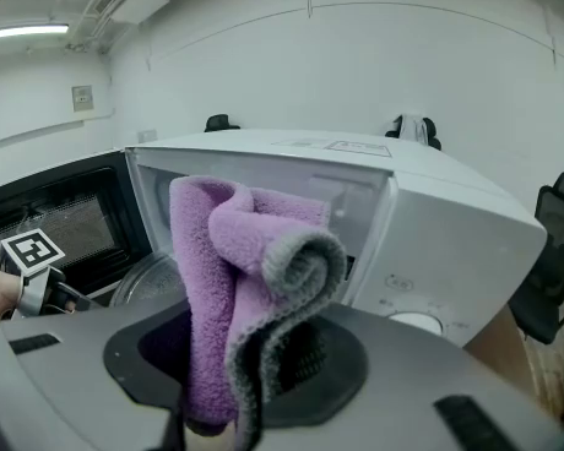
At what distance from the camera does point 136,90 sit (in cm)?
211.2

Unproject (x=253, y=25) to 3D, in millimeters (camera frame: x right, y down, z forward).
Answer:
(-185, -2063, 1266)

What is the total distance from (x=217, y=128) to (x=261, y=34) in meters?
1.133

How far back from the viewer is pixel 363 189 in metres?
0.106

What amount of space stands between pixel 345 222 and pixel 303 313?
6.9 cm

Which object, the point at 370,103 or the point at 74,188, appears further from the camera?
the point at 370,103

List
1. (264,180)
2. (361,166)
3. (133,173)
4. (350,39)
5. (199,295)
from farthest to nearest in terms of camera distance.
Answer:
(350,39) > (133,173) > (264,180) > (361,166) > (199,295)

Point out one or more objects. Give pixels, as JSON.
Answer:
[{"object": "plate", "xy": [144, 281]}, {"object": "cloth", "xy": [234, 254]}]

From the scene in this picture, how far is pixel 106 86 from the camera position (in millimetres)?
2246

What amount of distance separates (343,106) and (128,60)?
396.4cm

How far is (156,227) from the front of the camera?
29.8 cm

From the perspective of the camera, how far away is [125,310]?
5.6cm

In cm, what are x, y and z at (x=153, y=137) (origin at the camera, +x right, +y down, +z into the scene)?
(-185.5, -127.1, 211.1)

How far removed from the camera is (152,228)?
0.293m

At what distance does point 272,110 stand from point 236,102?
0.473 m

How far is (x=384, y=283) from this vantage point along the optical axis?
92 millimetres

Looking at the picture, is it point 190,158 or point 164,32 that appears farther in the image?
point 164,32

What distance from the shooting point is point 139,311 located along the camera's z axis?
0.058m
